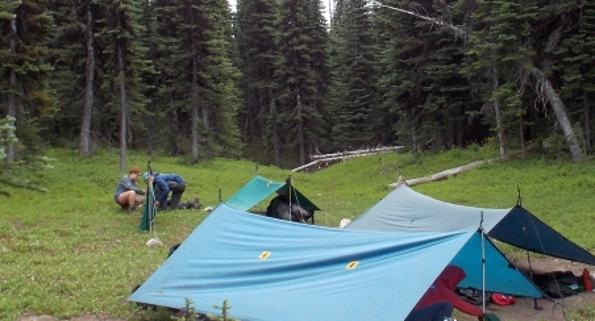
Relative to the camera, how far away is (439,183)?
75.4 feet

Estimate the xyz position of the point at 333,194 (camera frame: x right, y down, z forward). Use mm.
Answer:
(1334, 1227, 24919)

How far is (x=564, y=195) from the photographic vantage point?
55.6ft

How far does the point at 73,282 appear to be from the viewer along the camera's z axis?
33.2 ft

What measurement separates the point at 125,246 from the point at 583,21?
15331mm

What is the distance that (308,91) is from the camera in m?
41.7

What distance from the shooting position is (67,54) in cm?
2866

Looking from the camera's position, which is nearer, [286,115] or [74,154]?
[74,154]

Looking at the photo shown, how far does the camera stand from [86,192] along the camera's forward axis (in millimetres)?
21013

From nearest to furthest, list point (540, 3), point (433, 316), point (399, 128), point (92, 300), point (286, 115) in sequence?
point (433, 316), point (92, 300), point (540, 3), point (399, 128), point (286, 115)

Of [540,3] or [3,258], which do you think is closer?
[3,258]

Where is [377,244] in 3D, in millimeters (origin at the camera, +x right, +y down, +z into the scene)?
(941, 986, 7992)

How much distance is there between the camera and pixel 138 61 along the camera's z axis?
1084 inches

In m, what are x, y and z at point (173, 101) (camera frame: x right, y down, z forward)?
(-6.11, -2.87, 35.19)

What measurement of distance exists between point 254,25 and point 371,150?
10774 millimetres

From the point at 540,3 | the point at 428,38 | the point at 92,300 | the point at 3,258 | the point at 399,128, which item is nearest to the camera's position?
the point at 92,300

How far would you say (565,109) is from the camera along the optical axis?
21.6 meters

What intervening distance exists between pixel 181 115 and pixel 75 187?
1639 centimetres

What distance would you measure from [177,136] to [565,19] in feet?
70.8

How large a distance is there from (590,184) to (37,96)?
17287mm

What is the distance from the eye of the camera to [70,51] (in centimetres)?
2851

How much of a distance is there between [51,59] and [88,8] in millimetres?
6534

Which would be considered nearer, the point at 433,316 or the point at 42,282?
the point at 433,316
